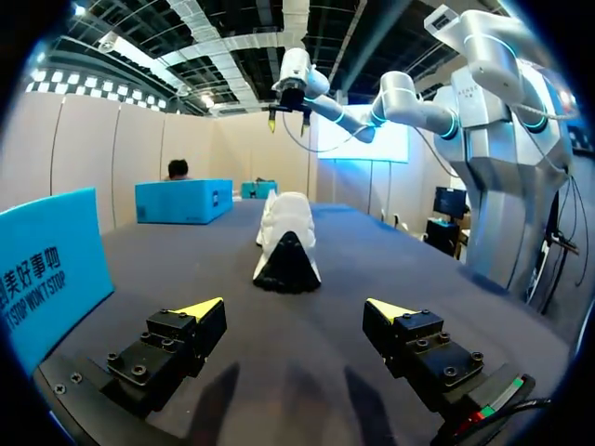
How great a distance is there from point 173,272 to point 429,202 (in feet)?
9.647

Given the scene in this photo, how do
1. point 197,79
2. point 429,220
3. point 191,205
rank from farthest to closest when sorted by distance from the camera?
point 197,79 → point 429,220 → point 191,205

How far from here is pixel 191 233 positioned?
0.471 meters

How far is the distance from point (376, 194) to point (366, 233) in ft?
6.512

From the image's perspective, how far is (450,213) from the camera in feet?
6.480

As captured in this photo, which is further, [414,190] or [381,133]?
[414,190]

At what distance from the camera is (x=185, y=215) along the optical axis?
21.99 inches

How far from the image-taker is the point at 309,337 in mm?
164

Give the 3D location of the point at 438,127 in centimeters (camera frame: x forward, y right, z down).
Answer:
(48.6, 49.8, -34.8)

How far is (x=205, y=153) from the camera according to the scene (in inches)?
101.38

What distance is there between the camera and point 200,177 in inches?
102.94

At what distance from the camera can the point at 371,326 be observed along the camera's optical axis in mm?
92

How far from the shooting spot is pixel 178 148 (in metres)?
2.230

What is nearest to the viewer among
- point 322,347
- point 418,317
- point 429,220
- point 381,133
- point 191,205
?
point 418,317

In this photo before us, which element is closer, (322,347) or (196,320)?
(196,320)

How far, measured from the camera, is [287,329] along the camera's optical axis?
0.574ft

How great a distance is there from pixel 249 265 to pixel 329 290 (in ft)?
0.461

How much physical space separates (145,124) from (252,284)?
8.686 ft

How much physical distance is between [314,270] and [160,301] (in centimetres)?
20.8

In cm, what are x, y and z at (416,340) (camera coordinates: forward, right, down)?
(5.7, 4.7, 4.4)

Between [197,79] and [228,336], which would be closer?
[228,336]

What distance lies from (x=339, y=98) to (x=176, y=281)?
5.744 meters

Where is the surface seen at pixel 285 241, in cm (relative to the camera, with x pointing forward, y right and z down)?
(22.6, -1.1, 1.6)
